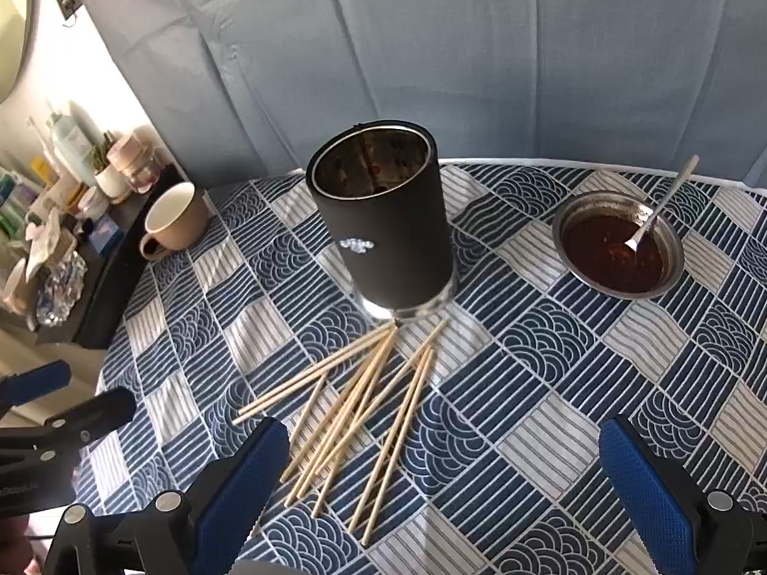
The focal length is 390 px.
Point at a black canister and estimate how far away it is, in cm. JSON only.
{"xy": [382, 207], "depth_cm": 26.9}
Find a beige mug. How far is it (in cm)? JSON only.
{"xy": [177, 222], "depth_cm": 44.2}
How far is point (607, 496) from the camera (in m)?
0.282
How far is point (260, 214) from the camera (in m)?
0.508
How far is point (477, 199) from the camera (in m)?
0.464
